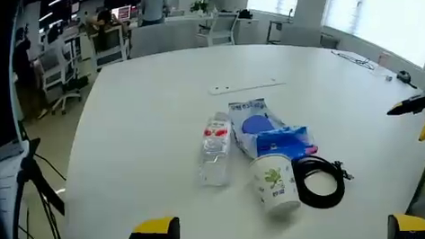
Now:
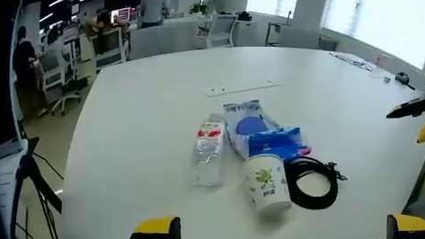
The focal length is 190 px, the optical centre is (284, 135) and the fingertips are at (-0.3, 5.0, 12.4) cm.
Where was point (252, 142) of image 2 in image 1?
[260, 141]
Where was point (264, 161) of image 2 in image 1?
[273, 160]
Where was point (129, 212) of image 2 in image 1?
[132, 213]
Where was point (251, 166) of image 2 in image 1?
[259, 166]
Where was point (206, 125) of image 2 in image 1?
[212, 124]
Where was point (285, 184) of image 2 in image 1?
[293, 183]
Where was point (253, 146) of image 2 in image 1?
[261, 146]
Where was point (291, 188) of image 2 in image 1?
[299, 187]
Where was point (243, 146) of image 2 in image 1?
[250, 146]
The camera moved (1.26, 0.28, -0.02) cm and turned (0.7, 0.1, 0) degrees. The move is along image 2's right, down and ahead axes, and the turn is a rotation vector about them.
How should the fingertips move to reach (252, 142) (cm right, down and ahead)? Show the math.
In image 1: (260, 141)
Lens distortion: small
With the camera's turn undone = (260, 141) rotated by (-0.7, -0.1, 0) degrees = (260, 143)
Parallax in x = 260 − 252 = 8 px, too small to triangulate
Depth ≈ 33.2 cm
Right of the camera = (x − centre x) × depth / focal length = (252 − 284) × 33.2 / 190 = -5.6 cm
Down from the camera = (y − centre y) × depth / focal length = (142 − 135) × 33.2 / 190 = 1.2 cm
From the fingertips = (right, down, depth) − fingertips = (-5.6, 1.2, 33.2) − (-0.3, 5.0, 12.4) = (-5.3, -3.8, 20.8) cm
If I closed now, would that point be between the fingertips? no
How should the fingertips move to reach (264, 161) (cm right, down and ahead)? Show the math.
In image 1: (273, 160)
Lens distortion: small
With the camera's turn undone = (273, 160) rotated by (-0.7, -0.1, 0) degrees = (273, 162)
Parallax in x = 273 − 264 = 9 px, too small to triangulate
Depth ≈ 28.7 cm
Right of the camera = (x − centre x) × depth / focal length = (264 − 284) × 28.7 / 190 = -3.0 cm
Down from the camera = (y − centre y) × depth / focal length = (161 − 135) × 28.7 / 190 = 3.9 cm
From the fingertips = (right, down, depth) − fingertips = (-3.0, 3.9, 28.7) − (-0.3, 5.0, 12.4) = (-2.7, -1.1, 16.3) cm
If I closed now, would that point be between the fingertips? no
